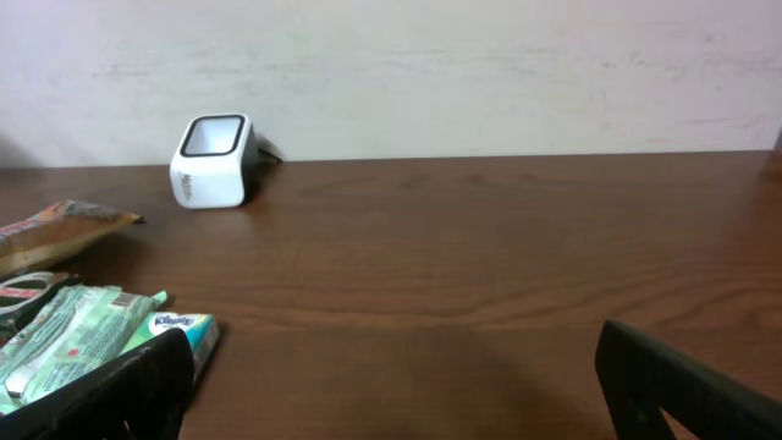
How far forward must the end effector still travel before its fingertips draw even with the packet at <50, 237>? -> 10.2 inches along the approach axis.
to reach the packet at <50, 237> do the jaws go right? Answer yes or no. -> no
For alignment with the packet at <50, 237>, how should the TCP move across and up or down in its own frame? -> It's 12.8 inches to the left and 4.0 inches down.
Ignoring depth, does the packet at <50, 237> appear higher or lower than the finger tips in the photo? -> The packet at <50, 237> is higher in the photo.
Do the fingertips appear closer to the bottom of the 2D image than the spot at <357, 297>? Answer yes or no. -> Yes.
